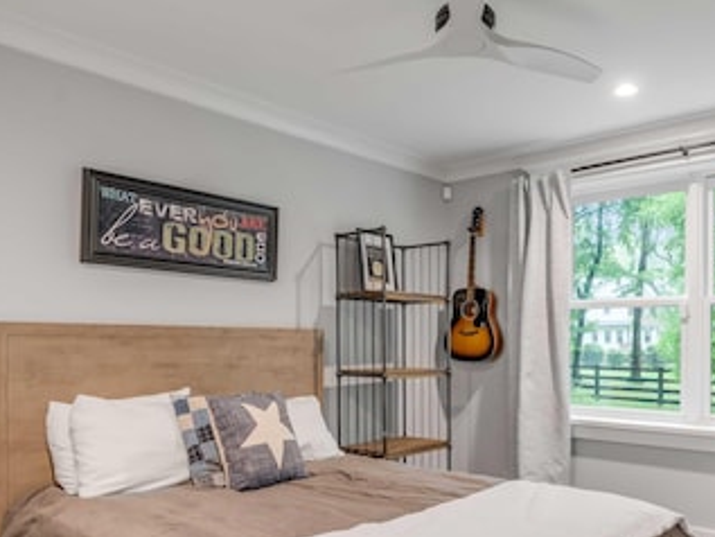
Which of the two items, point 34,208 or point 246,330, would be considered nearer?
point 34,208

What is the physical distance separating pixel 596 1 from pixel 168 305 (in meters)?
2.23

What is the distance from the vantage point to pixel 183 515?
206 centimetres

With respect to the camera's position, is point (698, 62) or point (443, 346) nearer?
point (698, 62)

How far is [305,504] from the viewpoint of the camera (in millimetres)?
2219

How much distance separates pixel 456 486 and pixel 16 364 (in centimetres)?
178

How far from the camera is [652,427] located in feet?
11.3

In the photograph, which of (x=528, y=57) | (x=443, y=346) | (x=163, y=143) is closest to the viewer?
(x=528, y=57)

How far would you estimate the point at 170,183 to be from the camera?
320cm

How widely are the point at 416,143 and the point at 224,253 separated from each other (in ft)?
4.87

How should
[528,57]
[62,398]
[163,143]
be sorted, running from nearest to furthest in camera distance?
[528,57], [62,398], [163,143]

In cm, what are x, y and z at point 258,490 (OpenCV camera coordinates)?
(-38, 87, 248)

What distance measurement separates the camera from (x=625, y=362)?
3.79m

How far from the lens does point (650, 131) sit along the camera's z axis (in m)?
3.62

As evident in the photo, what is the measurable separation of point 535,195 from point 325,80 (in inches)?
60.6

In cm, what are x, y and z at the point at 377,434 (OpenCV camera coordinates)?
(14, 107, 405)

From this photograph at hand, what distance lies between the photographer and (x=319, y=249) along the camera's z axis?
12.5 feet

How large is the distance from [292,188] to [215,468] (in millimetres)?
1681

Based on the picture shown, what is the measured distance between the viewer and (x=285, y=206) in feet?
12.1

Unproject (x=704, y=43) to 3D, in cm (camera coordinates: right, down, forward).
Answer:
(144, -91, 265)

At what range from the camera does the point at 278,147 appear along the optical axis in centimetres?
368

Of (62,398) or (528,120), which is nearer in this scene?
(62,398)

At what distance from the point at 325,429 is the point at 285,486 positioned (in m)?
0.77
